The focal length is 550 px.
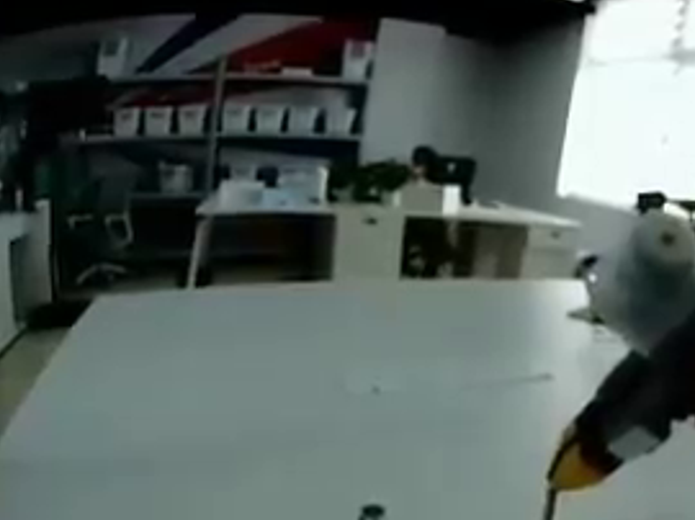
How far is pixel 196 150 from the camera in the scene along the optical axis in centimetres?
543.0

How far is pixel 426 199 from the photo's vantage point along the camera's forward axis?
3.440m

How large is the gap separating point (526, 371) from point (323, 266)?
289.0 cm

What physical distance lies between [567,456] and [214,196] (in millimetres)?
3382

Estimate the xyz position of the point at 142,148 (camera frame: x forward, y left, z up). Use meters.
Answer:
(5.319, 2.180, 1.195)

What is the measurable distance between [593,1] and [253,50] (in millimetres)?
3398

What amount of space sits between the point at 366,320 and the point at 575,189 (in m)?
3.816

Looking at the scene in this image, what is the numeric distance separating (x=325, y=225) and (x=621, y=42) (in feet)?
8.870

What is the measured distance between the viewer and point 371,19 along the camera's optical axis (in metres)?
5.730

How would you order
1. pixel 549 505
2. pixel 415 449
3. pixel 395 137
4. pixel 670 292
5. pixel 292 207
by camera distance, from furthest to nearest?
pixel 395 137 > pixel 292 207 > pixel 415 449 > pixel 549 505 > pixel 670 292

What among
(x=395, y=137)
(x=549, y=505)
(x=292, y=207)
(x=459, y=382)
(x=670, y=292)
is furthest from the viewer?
(x=395, y=137)

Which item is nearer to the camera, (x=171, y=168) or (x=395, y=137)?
(x=171, y=168)

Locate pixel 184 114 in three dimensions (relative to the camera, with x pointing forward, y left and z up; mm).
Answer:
(5279, 1741, 1480)

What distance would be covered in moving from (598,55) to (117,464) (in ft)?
15.232

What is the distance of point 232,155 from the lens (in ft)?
18.051

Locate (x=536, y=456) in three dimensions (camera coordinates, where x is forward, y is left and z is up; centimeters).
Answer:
(49.8, -18.5, -19.7)

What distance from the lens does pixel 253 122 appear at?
5.433 meters

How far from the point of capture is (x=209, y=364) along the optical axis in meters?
0.747

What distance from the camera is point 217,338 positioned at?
85.3 centimetres

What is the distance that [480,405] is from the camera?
0.619 meters

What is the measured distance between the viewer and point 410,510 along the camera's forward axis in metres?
0.419

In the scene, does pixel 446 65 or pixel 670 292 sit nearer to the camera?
pixel 670 292

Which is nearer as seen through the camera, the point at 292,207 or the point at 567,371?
the point at 567,371
